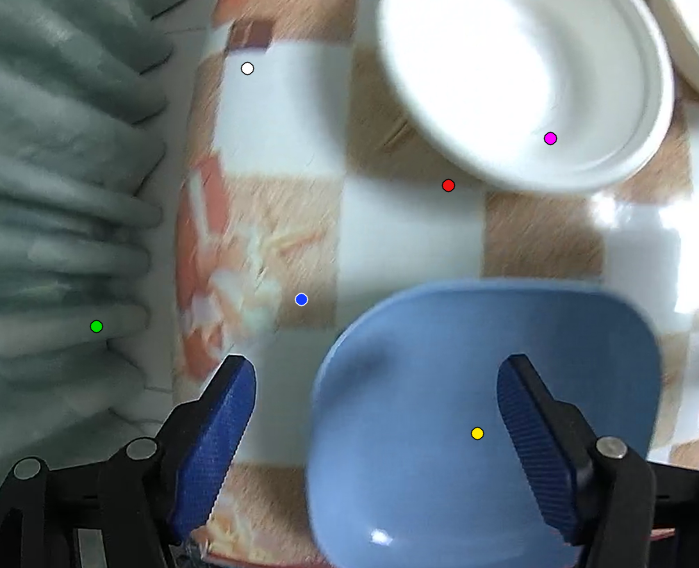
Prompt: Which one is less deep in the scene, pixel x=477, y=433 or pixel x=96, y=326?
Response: It's pixel x=477, y=433.

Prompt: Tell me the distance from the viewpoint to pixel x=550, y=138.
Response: 14.8 cm, roughly.

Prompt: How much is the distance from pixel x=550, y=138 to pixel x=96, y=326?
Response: Just about 57.5 cm.

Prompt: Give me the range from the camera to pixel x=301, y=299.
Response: 15.8 cm from the camera.

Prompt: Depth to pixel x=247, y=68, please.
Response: Roughly 15.7 cm from the viewpoint.

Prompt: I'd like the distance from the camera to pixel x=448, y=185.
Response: 15.3 cm, roughly.

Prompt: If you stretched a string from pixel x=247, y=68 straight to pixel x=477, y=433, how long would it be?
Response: ~17.0 cm

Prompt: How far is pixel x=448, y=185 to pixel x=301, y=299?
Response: Best guess: 6.9 cm.

